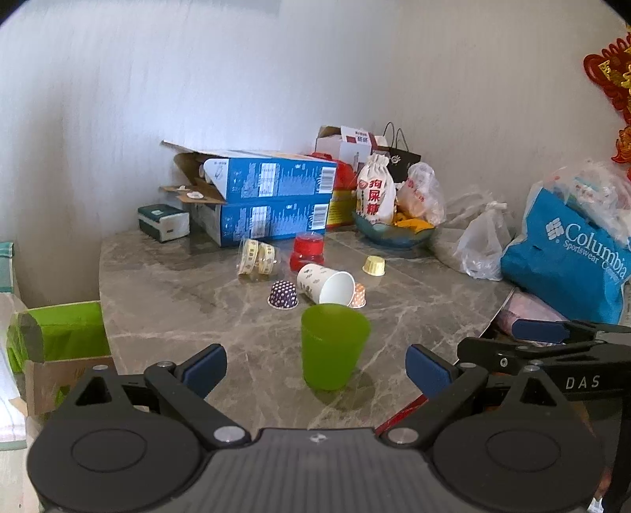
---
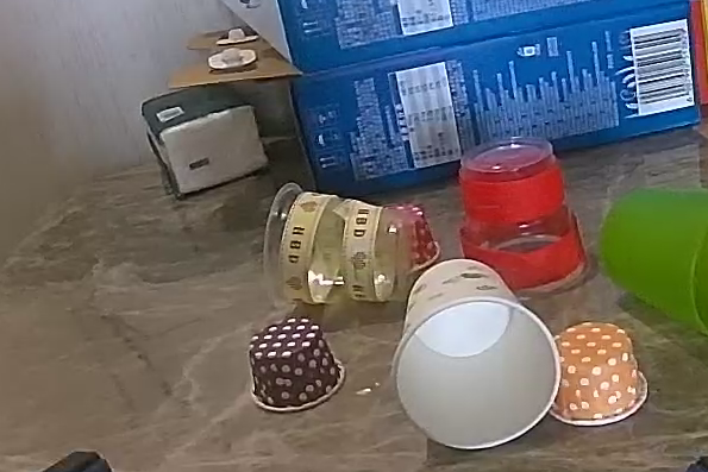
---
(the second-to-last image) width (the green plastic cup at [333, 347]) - 2.6 inches
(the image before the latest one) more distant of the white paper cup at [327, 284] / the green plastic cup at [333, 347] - the white paper cup
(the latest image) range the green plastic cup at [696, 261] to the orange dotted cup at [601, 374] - 2.7 inches
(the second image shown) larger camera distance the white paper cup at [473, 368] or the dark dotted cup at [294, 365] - the dark dotted cup
